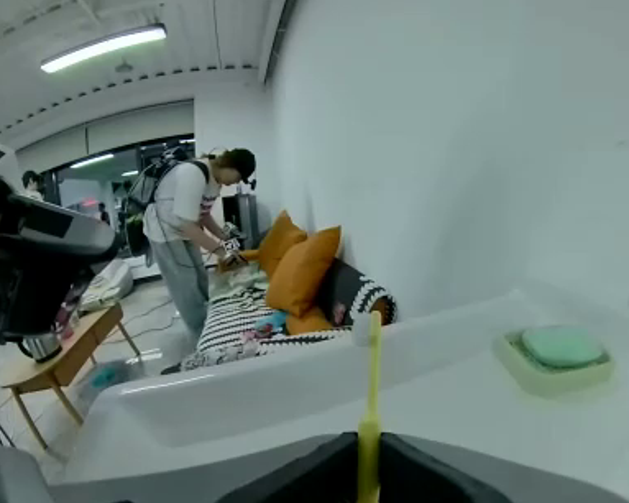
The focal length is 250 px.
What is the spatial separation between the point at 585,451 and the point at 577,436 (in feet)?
0.045

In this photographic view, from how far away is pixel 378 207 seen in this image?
731 millimetres

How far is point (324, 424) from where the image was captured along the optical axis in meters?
0.144

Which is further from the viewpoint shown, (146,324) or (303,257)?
(146,324)

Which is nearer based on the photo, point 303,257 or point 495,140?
point 495,140

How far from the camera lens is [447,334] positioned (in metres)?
0.217

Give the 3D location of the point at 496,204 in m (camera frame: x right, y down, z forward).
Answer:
(0.279, -0.089, 0.332)

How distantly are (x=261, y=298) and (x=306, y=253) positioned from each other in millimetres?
536

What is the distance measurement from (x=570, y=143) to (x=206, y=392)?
46.8cm

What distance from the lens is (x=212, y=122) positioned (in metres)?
3.464

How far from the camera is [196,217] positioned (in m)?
1.521

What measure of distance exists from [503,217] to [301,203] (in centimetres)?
158.4

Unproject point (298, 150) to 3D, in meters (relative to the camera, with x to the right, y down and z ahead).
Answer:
(-0.129, -0.717, 1.809)

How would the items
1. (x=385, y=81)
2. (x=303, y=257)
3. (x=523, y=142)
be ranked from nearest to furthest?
(x=523, y=142) → (x=385, y=81) → (x=303, y=257)

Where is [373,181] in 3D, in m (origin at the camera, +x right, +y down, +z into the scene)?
(0.171, -0.216, 0.749)

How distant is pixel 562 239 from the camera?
0.226 m

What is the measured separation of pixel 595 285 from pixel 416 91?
1.735ft

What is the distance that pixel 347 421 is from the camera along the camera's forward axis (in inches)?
5.66

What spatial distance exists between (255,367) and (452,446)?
157mm

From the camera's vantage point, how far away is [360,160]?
2.731ft

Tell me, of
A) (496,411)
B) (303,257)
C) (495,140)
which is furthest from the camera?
(303,257)

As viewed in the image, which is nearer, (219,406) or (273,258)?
(219,406)

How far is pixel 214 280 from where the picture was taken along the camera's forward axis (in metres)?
1.816
